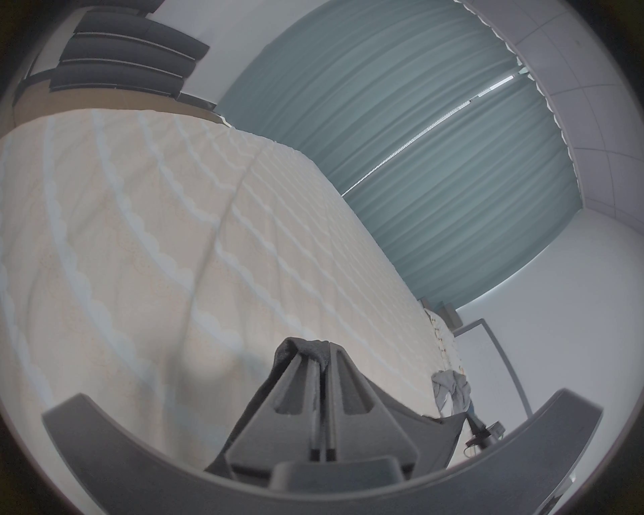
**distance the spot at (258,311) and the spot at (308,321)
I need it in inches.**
Approximately 3.3 in

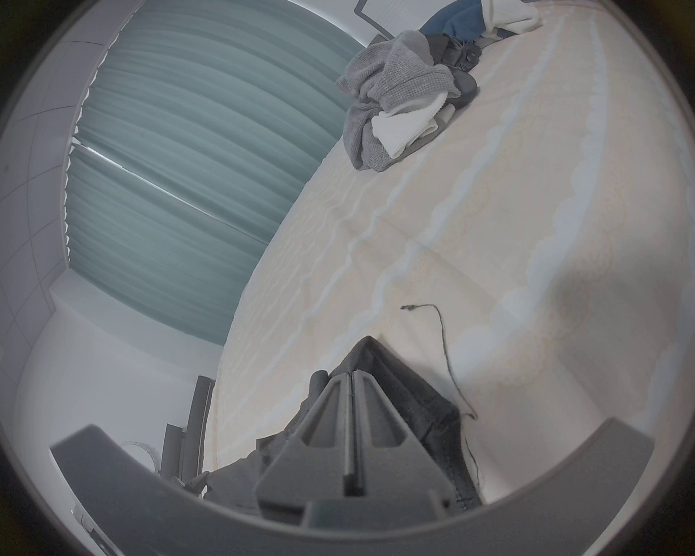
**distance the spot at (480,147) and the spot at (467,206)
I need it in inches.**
Approximately 2.5 in

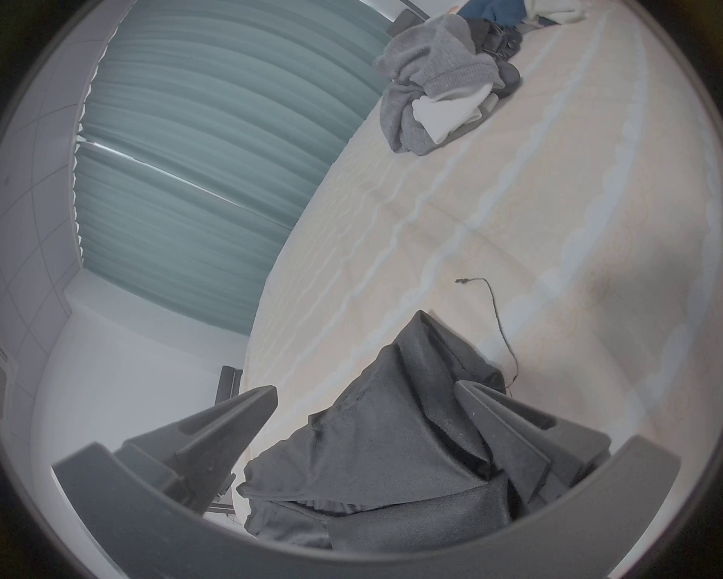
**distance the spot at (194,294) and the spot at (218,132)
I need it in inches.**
Approximately 65.3 in

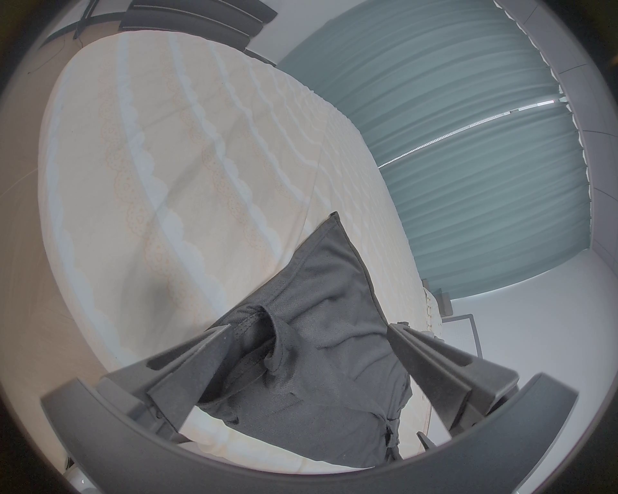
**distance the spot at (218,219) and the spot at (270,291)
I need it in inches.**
Approximately 3.0 in

